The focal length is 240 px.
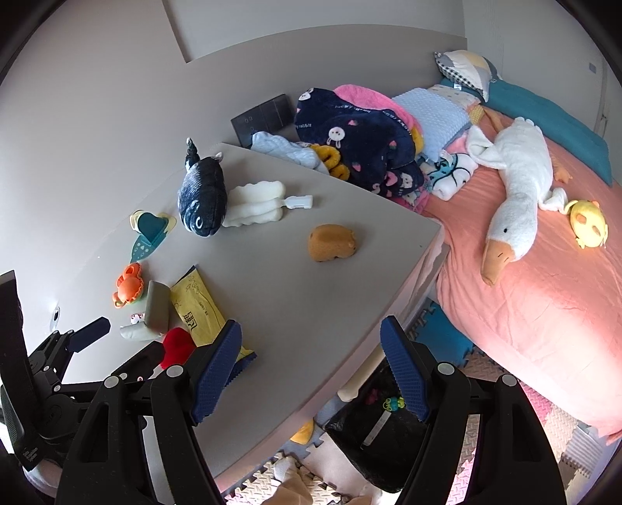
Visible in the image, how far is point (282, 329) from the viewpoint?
0.671ft

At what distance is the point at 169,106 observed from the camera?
0.34 m

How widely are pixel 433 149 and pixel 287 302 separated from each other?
0.61 metres

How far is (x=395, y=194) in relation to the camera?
1.557 ft

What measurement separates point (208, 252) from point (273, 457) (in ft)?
2.84

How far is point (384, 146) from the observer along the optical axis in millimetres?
402

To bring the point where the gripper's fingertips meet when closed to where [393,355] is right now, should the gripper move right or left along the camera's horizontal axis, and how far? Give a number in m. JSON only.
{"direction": "right", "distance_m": 0.036}

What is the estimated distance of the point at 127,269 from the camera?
0.862 ft

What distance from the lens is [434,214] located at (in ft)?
1.91

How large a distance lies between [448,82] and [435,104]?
2.687 feet

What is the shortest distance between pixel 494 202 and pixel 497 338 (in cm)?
44.9

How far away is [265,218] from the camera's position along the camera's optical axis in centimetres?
27.4

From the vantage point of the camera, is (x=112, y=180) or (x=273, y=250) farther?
(x=112, y=180)

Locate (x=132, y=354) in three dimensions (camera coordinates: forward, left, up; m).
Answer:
(0.213, 0.215, -0.113)

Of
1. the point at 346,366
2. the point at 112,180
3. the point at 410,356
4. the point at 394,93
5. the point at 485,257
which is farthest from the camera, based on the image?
the point at 394,93

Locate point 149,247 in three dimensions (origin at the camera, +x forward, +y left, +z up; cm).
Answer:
(31.5, 25.3, 2.2)

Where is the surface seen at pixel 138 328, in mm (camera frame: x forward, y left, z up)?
(196, 180, -71)

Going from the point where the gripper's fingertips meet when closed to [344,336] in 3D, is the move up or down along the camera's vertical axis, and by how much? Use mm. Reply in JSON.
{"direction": "down", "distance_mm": 26}

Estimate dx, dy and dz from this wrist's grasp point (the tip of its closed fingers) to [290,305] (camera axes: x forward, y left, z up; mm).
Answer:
(88, 19, -4)

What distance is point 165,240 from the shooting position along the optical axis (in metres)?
0.31

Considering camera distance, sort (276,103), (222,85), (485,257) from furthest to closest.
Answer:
(276,103), (485,257), (222,85)

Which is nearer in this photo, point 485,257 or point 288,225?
point 288,225

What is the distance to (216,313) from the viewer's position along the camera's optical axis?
0.21 m

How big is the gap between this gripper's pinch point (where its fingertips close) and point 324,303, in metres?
0.08

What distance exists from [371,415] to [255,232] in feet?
2.49

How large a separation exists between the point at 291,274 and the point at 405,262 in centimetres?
11.2

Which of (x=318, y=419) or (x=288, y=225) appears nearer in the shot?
(x=288, y=225)
